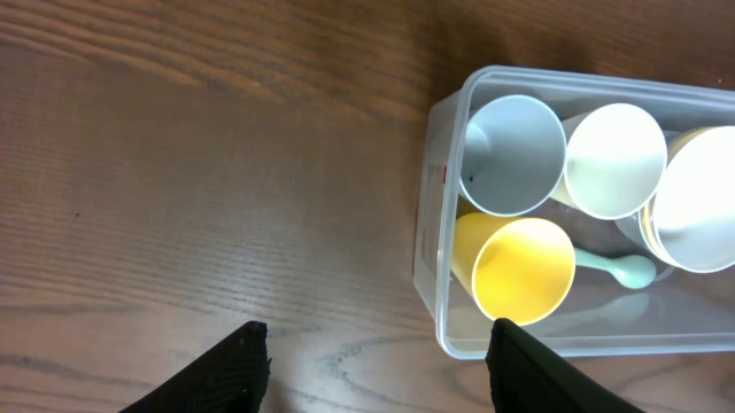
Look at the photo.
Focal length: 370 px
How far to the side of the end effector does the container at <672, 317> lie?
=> The lateral offset of the container at <672, 317> from the gripper fingertips is 28.6 centimetres right.
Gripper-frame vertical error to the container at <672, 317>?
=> In the gripper frame, the vertical correction needed to align with the container at <672, 317> is 17.6 centimetres down.
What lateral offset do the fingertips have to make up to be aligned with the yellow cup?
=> Seen from the wrist camera, the yellow cup is offset from the fingertips by 11.5 centimetres right.
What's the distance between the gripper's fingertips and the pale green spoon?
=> Measured at the fingertips, my distance to the pale green spoon is 37.0 centimetres.
